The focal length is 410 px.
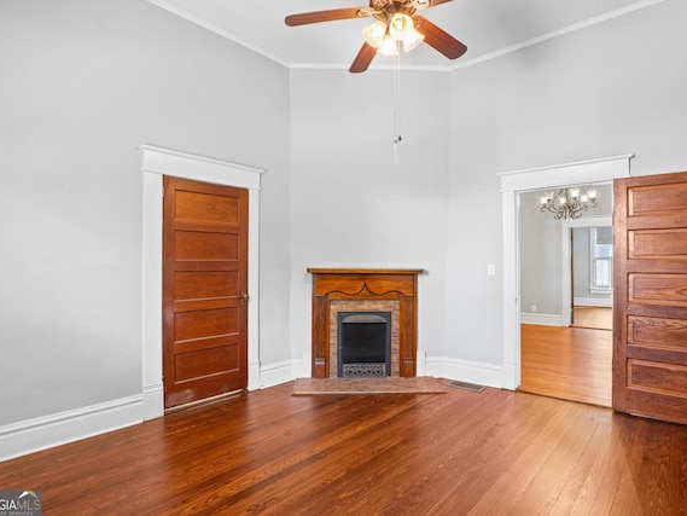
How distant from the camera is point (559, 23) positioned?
385 centimetres

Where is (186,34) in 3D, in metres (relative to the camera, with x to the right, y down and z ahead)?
(-1.42, -2.02, 3.76)

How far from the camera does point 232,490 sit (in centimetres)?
239

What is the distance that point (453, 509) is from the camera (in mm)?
2175

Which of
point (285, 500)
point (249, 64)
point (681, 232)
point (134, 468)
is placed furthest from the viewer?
point (249, 64)

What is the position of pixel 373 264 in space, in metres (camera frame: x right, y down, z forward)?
(0.35, 0.07, 4.69)

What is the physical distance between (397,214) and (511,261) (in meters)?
1.32

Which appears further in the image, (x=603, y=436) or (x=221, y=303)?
(x=221, y=303)

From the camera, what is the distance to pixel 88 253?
318 cm

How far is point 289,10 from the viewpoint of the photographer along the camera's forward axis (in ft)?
12.2

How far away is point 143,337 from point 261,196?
1.80 metres

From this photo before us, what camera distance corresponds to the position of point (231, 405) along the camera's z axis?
3841mm

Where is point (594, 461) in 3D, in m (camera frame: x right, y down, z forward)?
(1.66, 1.34, 2.70)

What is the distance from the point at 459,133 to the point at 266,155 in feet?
7.14

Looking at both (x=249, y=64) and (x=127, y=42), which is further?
(x=249, y=64)

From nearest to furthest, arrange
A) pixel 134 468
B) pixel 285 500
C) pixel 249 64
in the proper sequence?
pixel 285 500, pixel 134 468, pixel 249 64

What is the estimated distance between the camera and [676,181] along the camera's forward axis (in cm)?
329

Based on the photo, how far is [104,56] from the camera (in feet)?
10.7

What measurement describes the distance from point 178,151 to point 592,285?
1194 centimetres

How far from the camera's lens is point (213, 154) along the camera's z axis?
13.0 ft

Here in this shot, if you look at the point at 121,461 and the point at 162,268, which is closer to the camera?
the point at 121,461

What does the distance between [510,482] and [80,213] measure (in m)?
3.47

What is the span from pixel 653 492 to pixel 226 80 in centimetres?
458
